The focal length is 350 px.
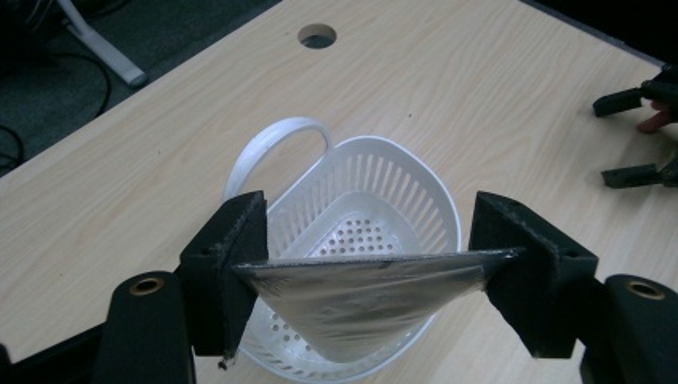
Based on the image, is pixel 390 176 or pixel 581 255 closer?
pixel 581 255

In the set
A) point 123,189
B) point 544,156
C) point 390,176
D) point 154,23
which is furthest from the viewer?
point 154,23

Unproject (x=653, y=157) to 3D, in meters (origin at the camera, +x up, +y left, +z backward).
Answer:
(0.038, -0.340, -0.373)

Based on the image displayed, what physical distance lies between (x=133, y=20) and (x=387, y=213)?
1643mm

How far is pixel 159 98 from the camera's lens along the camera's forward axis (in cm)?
39.1

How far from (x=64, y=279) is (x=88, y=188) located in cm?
8.9

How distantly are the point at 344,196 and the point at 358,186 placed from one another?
1.7 centimetres

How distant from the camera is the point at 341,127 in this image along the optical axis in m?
0.38

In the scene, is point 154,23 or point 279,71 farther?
point 154,23

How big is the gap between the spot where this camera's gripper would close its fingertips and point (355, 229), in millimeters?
207

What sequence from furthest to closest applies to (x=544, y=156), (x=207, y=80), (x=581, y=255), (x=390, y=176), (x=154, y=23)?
1. (x=154, y=23)
2. (x=207, y=80)
3. (x=544, y=156)
4. (x=390, y=176)
5. (x=581, y=255)

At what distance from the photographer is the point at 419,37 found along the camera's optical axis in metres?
0.45

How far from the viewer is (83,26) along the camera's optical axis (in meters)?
1.33

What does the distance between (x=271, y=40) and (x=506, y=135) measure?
30.6cm

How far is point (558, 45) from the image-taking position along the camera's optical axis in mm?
451

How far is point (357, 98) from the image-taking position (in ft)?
1.31

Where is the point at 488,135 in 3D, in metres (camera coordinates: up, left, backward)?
(0.063, -0.164, -0.380)

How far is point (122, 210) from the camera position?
0.33 m

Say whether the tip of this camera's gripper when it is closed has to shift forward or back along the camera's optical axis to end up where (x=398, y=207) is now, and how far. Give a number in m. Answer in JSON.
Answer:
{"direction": "forward", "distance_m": 0.178}

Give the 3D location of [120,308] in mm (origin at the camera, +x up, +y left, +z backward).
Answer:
(-21, 39, -61)

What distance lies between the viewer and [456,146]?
371mm

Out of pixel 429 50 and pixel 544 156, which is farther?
pixel 429 50

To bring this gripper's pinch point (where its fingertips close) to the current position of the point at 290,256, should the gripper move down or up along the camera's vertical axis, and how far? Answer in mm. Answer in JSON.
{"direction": "down", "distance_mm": 46}

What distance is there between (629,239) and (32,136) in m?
1.57

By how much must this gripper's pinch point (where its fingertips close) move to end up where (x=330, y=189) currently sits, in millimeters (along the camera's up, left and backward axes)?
(10, 17, -160)

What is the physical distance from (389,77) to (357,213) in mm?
188

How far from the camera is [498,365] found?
0.27m
